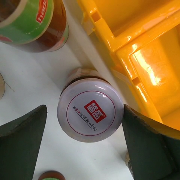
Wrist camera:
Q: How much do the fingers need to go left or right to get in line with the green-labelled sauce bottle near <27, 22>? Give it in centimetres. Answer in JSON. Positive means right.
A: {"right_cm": -2.2}
